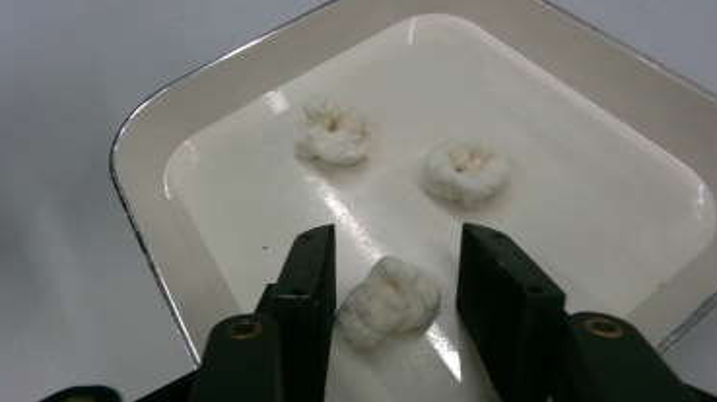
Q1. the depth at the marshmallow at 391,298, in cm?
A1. 10.6 centimeters

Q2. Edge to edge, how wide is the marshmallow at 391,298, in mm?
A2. 26 millimeters

